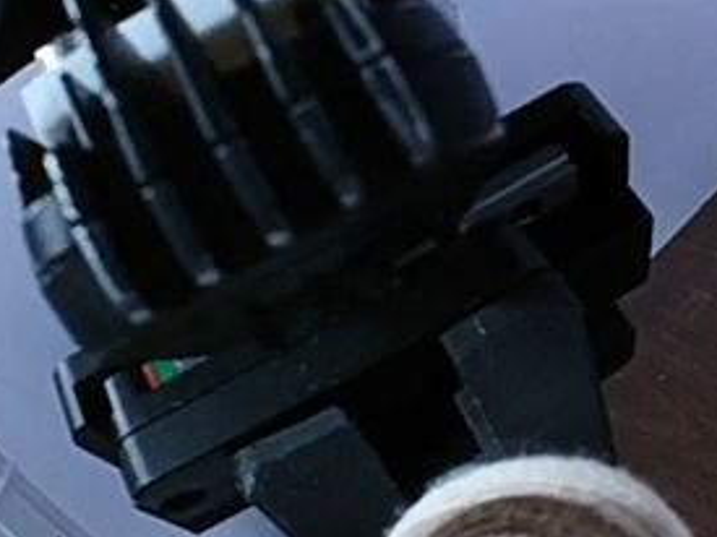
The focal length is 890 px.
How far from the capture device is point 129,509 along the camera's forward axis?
2.167 feet

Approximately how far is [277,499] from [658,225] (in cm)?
66.8

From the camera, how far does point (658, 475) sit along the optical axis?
19.43 inches

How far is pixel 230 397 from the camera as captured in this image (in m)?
0.13

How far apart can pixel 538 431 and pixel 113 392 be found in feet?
0.21

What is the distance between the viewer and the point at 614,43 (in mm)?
688

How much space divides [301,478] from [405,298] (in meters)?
0.03

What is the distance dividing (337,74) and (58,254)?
22mm

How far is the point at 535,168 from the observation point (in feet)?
0.46

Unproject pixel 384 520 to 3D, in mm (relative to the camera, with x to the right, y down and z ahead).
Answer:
(3, 35, 121)

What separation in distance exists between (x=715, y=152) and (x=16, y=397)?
0.61 m

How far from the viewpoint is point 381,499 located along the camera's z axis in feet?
0.40

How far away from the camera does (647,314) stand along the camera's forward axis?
0.62 meters

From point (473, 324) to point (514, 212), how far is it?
24 mm

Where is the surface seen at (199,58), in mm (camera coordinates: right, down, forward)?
(-10, -13, 55)

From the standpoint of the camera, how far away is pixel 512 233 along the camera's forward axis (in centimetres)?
13.2

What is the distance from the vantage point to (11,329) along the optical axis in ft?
2.00

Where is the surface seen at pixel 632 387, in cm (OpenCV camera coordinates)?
(18.2, 8.3, 57.3)
